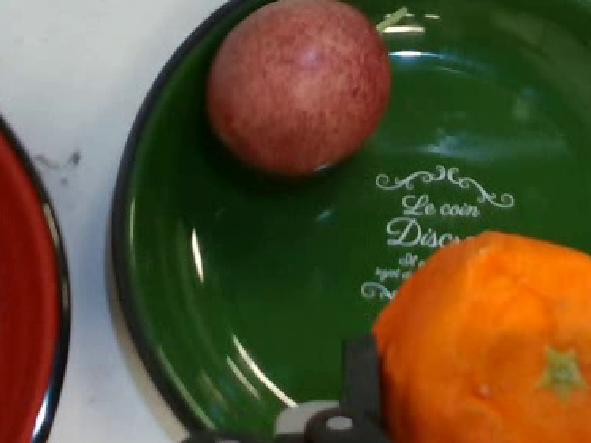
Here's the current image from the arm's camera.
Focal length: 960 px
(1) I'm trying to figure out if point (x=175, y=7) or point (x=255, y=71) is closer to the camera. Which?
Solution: Going with point (x=255, y=71).
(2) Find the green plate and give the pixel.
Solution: (x=262, y=291)
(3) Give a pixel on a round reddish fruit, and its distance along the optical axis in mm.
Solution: (x=300, y=84), 317 mm
